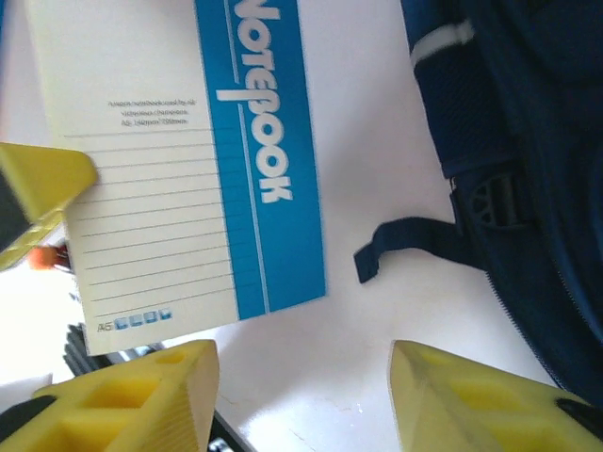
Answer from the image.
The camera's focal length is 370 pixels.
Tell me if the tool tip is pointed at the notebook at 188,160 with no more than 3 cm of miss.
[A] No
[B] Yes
[A]
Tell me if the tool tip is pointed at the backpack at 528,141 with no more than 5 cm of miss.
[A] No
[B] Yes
[A]
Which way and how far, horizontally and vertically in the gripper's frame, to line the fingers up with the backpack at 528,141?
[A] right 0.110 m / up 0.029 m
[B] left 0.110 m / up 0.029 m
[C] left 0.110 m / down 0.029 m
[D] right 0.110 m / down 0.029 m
[A]
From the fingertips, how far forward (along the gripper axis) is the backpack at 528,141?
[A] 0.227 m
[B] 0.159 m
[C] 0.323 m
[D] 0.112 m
[D]
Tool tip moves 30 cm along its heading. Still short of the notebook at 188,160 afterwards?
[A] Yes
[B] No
[B]
